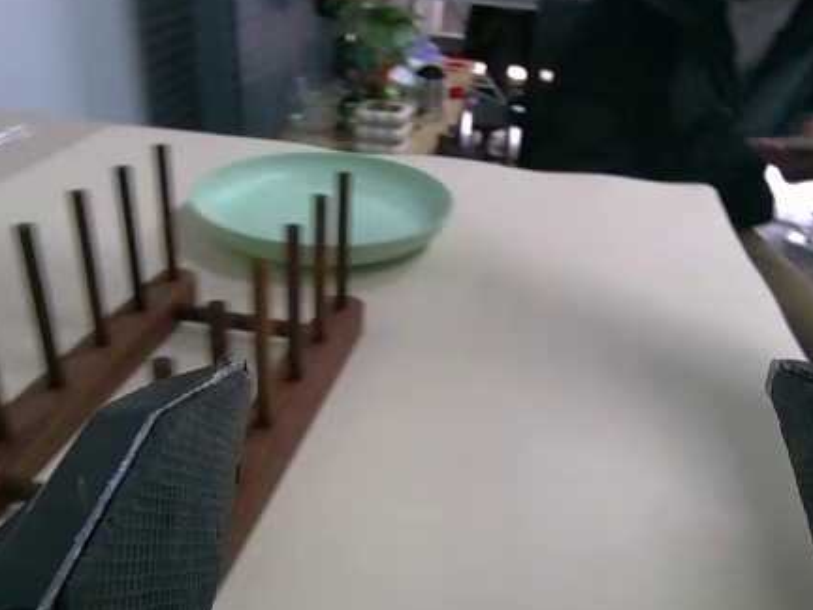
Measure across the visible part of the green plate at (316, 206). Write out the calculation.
Physical size ≈ 18.3 cm
Edges: (190, 201), (448, 213)
Size in pixels = √((448 − 190)² + (213 − 201)²) = 258 px
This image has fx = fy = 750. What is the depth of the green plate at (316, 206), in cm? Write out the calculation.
Depth = focal length × physical size ÷ size in pixels = 750 × 18.3 ÷ 258 = 53.2 cm
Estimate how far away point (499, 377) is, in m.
0.398
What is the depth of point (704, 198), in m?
0.688
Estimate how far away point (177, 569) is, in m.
0.076
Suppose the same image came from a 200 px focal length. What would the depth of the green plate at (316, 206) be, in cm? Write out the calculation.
Depth = focal length × physical size ÷ size in pixels = 200 × 18.3 ÷ 258 = 14.2 cm
